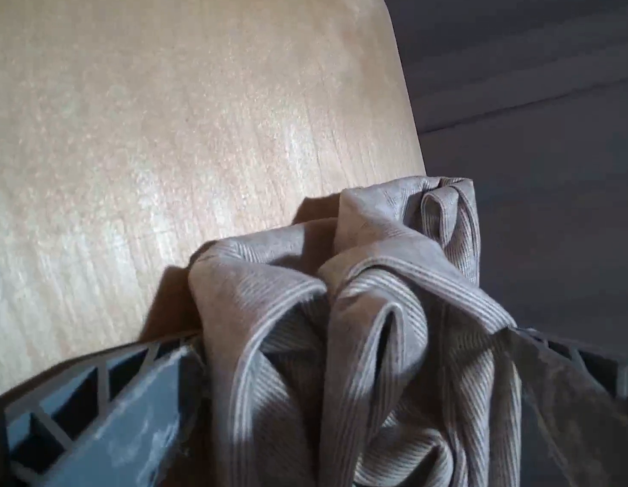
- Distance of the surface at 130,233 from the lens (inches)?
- About 4.5 in from the camera.
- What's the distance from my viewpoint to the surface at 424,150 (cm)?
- Around 89.4 cm.
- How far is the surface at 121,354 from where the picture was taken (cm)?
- I'd estimate 8.9 cm.
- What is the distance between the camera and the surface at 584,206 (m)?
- It's 0.765 m away.
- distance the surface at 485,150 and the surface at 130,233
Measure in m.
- It comes to 0.849 m.
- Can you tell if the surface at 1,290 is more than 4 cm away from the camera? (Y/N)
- Y
